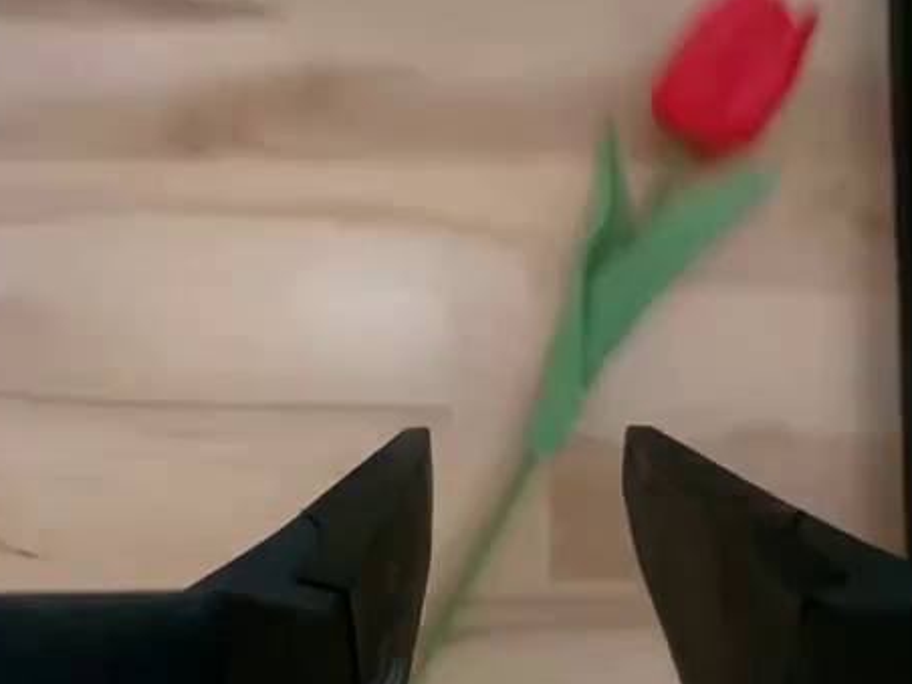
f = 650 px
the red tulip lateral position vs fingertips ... right 0.065 meters
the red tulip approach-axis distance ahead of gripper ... 0.111 meters
